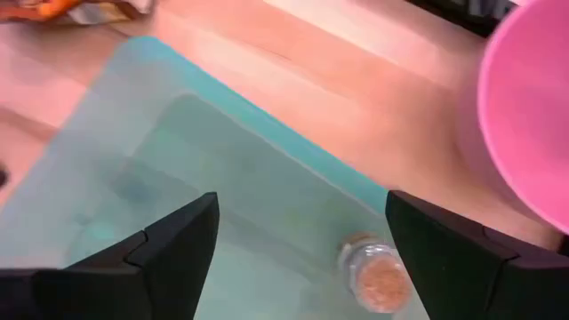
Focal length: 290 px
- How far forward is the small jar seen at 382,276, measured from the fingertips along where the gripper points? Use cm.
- 2.6 cm
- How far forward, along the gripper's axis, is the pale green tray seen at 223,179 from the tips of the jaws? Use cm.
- 10.8 cm
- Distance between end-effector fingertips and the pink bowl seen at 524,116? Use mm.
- 196 mm
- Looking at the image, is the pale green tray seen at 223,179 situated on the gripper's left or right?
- left
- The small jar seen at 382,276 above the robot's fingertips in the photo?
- no
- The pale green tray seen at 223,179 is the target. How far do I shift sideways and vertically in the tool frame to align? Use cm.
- left: 5.7 cm; down: 3.8 cm
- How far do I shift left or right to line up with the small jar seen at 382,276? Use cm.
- right: 4.2 cm
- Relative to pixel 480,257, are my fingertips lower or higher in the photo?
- higher
